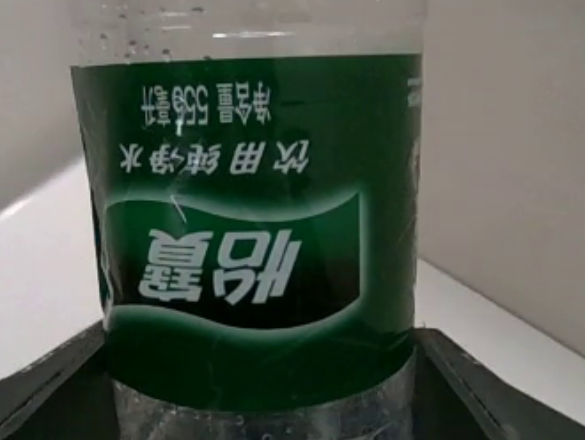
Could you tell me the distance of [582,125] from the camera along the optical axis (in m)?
0.459

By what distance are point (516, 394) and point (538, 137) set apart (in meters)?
0.423

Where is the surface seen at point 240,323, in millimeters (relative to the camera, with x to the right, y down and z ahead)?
(-8, 17, 111)

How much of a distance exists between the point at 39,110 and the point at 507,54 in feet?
1.612

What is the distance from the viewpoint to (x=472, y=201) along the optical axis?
59.0cm

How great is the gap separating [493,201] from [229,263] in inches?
19.47

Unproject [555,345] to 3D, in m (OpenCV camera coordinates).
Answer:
(0.242, 0.115, 0.628)

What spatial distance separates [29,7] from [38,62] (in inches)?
2.35

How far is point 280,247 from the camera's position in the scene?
108mm

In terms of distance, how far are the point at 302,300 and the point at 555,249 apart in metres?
0.492

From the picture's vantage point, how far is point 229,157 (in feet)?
0.342

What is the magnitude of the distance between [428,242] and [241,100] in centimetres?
58.6

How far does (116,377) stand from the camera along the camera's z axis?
0.411 ft

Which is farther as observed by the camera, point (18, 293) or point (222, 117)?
point (18, 293)

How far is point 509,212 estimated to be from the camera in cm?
56.4

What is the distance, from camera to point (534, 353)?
0.623 meters

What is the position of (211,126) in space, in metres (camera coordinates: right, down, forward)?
(-0.012, -0.014, 0.103)

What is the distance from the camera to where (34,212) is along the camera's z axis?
0.781 metres

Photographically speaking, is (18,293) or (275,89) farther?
(18,293)

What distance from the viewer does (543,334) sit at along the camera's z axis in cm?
63.6
